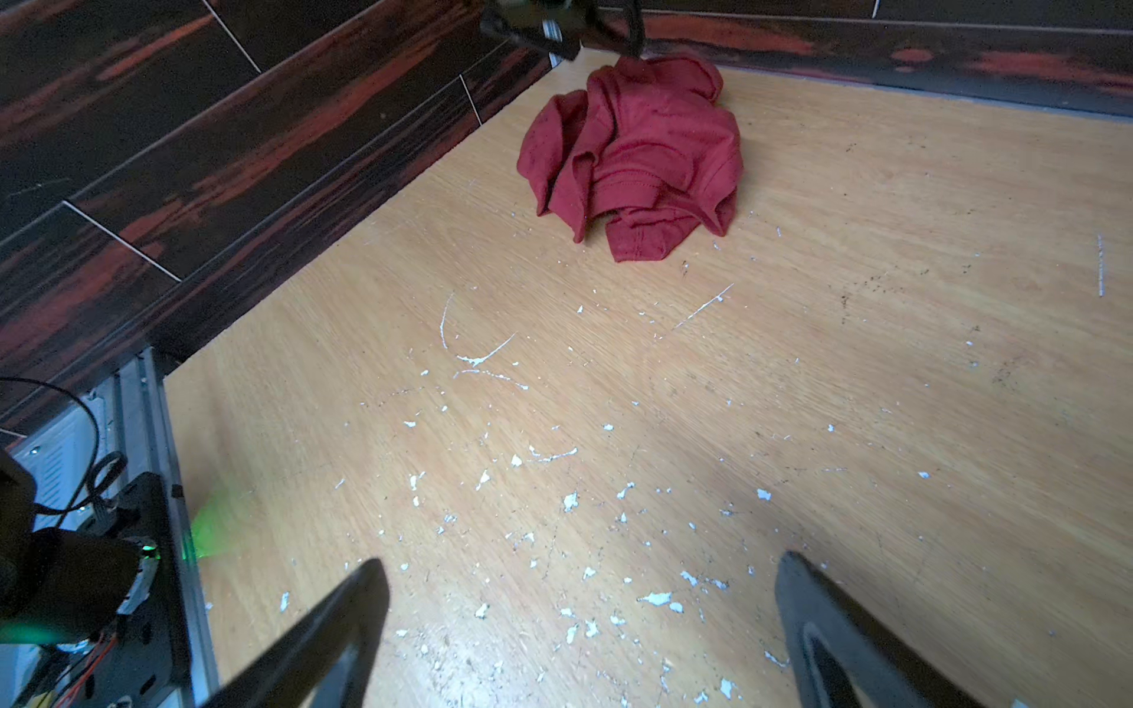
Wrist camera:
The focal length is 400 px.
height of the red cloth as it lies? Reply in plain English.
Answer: As it sits, the red cloth is 6.6cm tall.
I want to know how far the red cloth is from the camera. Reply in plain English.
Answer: The distance between the camera and the red cloth comes out to 37.1cm.
